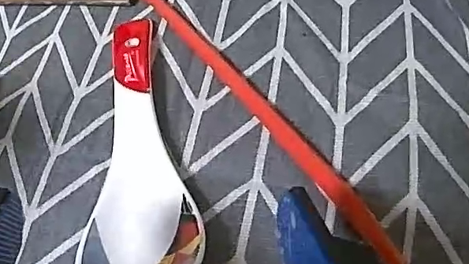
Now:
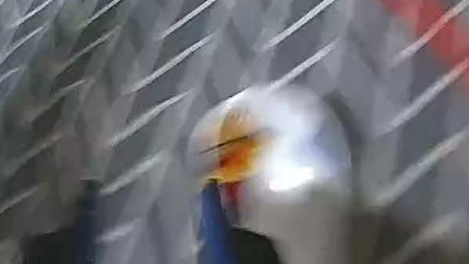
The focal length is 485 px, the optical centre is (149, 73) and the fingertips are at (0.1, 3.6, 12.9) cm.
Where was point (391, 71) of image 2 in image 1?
[184, 126]
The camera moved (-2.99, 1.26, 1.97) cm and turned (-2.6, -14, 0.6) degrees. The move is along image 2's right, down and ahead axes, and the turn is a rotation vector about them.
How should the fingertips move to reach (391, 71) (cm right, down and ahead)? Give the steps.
Same point in image 1: (184, 126)
Lens distortion: too large to triangulate
Estimated depth ≈ 15.8 cm
Right of the camera ≈ 8.7 cm
Down from the camera ≈ -0.1 cm
Offset = (right, down, depth) - fingertips = (8.7, -0.1, 15.8) - (0.1, 3.6, 12.9) = (8.6, -3.7, 2.9) cm
Would closing now pinch that exact spot? no
